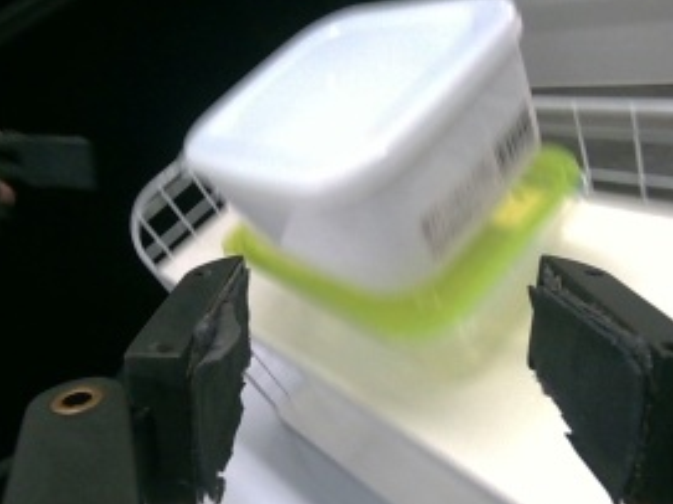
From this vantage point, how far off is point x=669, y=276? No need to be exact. About 0.23 metres.
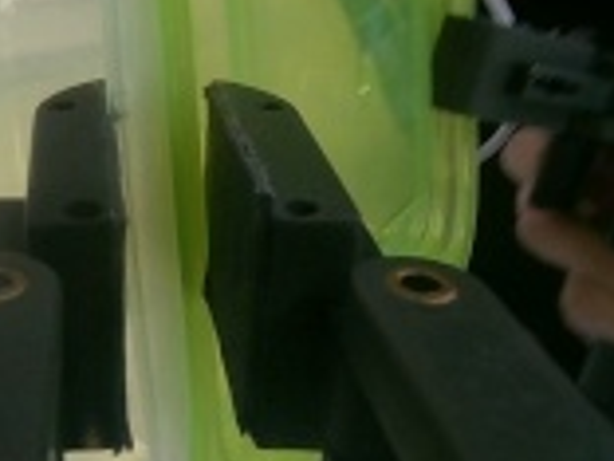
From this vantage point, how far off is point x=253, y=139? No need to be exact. About 0.10 metres.
